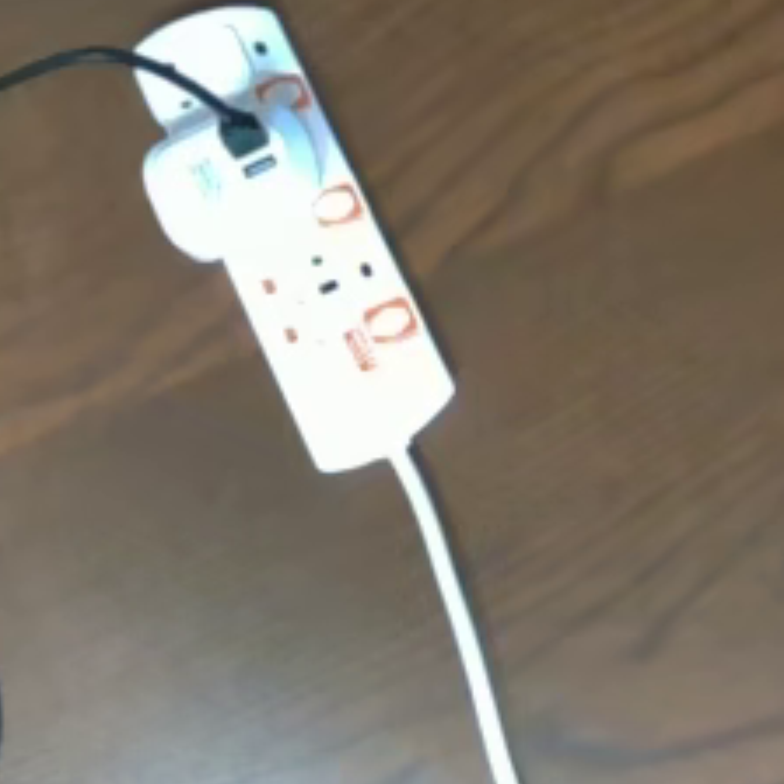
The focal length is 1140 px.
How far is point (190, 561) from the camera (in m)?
0.483
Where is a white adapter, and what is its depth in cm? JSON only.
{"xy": [264, 208], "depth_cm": 45.2}
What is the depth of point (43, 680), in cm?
47.9
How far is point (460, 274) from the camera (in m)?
0.496
